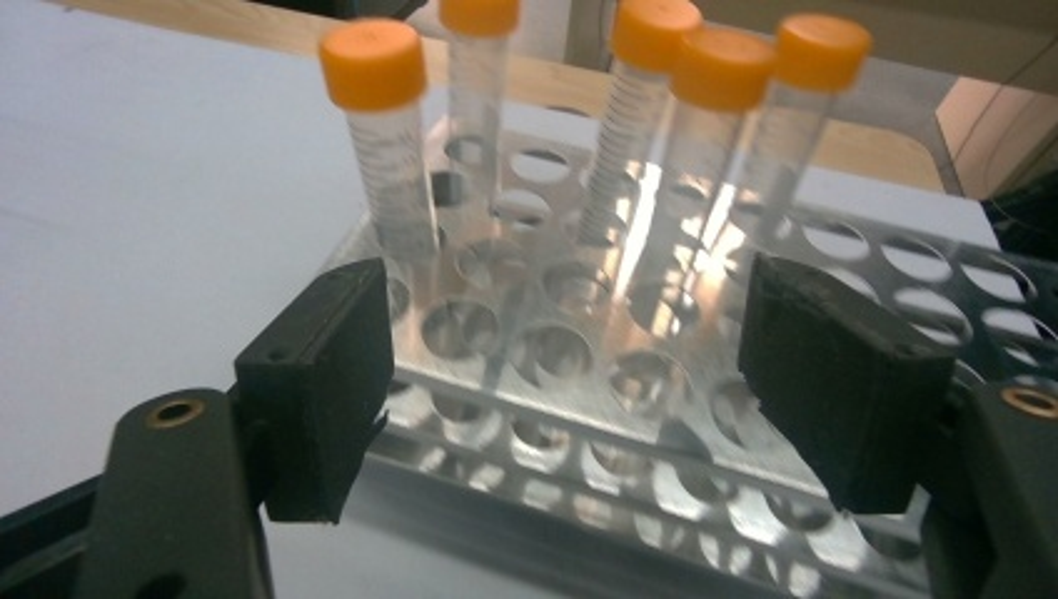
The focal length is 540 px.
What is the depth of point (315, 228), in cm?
25.2
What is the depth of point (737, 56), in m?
0.113
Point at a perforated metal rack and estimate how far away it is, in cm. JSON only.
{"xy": [575, 405], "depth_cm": 11.9}
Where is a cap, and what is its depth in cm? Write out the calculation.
Position in the image: (632, 46)
Edges: (612, 36), (682, 36)
Apparent size = 682 - 612 = 70 px
True size: about 1.7 cm
Depth = focal length * true size / apparent size = 540 * 1.7 / 70 = 13.1 cm
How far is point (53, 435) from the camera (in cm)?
18.1
